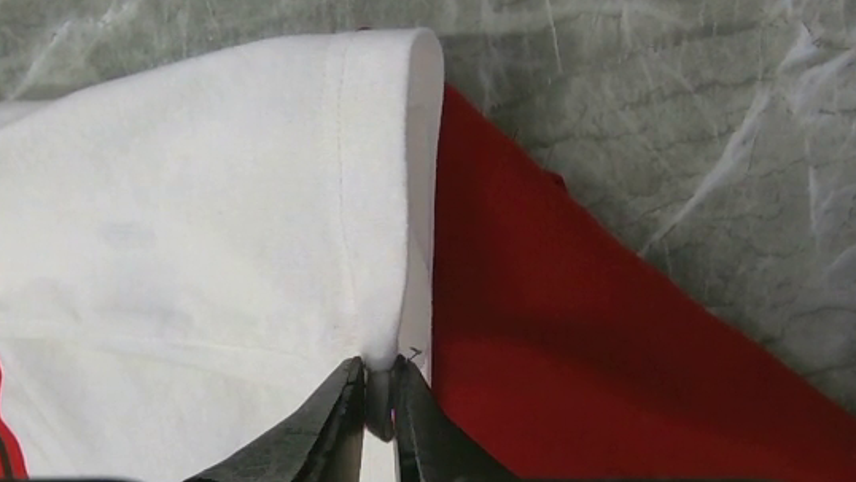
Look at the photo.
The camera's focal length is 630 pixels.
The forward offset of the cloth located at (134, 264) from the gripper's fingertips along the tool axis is 0.052 m.
